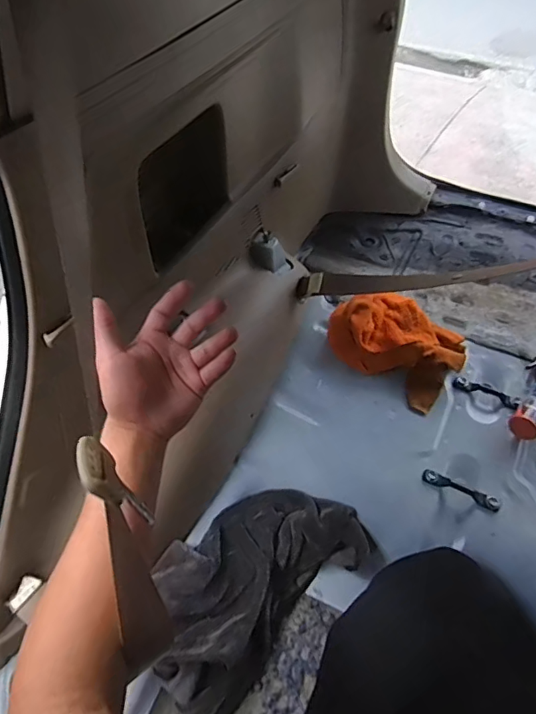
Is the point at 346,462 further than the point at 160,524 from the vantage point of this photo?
Yes

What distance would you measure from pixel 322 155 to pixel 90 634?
3.334ft

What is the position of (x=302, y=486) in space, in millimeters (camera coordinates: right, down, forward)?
(58, 219, 867)

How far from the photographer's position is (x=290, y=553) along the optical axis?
820 mm

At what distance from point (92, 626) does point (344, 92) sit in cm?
104.8

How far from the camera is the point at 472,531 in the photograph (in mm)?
820

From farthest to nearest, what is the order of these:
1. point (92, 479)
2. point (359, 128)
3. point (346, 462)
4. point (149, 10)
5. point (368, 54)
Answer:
point (359, 128) > point (368, 54) > point (346, 462) > point (149, 10) > point (92, 479)

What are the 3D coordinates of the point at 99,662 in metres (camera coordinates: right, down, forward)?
(-0.117, 0.211, 0.355)

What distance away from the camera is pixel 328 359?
39.40 inches

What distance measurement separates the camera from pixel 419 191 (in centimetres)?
126.3

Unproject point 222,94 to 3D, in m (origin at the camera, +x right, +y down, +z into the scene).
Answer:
(-0.066, -0.383, 0.713)

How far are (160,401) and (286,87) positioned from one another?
2.058 feet

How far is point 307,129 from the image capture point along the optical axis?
105.0cm

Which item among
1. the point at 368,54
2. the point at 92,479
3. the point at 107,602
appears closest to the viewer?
the point at 92,479

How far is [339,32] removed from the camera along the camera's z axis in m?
0.95

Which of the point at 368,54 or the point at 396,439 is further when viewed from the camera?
the point at 368,54

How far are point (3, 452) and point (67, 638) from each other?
331 millimetres

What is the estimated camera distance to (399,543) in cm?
82.5

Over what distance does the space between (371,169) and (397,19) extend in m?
0.32

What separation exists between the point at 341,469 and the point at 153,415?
1.658ft

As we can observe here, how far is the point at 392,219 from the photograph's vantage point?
1.26 m

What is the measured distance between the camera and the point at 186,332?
1.621 feet

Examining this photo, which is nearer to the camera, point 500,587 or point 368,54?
point 500,587
